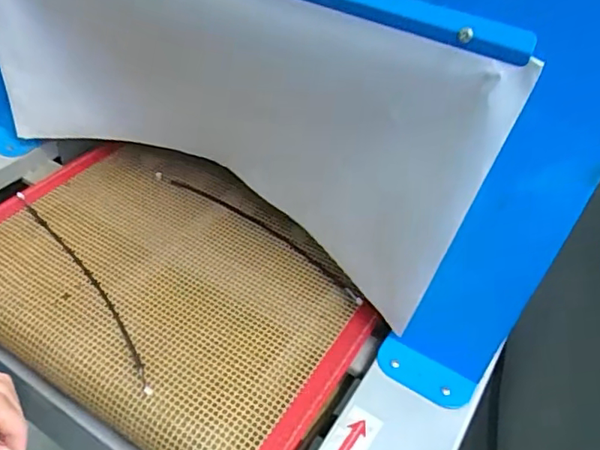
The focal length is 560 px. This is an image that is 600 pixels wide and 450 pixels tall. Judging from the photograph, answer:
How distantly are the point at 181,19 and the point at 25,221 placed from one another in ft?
0.90

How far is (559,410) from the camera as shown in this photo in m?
1.19

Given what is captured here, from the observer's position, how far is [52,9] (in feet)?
1.62

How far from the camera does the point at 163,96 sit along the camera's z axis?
1.726 feet

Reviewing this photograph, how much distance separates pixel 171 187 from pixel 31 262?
0.562ft

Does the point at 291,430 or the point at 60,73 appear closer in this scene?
the point at 291,430

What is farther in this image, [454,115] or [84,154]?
[84,154]

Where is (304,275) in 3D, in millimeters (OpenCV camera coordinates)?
(4, 50, 548)

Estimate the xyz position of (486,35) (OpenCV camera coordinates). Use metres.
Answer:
(0.099, -0.101, 0.307)

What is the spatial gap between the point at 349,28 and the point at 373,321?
26.4 cm

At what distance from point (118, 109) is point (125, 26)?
127mm

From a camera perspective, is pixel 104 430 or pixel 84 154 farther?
pixel 84 154

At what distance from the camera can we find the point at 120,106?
55.9 cm

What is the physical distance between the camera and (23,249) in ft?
1.72

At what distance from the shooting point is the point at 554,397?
3.926 feet

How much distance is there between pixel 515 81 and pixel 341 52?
11.7 cm

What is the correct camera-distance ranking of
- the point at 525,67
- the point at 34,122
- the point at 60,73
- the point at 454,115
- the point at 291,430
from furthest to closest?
the point at 34,122, the point at 60,73, the point at 291,430, the point at 454,115, the point at 525,67

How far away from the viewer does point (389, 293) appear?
468 mm

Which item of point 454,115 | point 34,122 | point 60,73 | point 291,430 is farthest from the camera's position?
point 34,122

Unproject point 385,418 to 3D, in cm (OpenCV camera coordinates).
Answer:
(6.5, 14.8, 43.0)

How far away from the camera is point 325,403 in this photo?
1.460 feet

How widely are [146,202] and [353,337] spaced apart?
27.3 centimetres

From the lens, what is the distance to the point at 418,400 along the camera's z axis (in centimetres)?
44.5
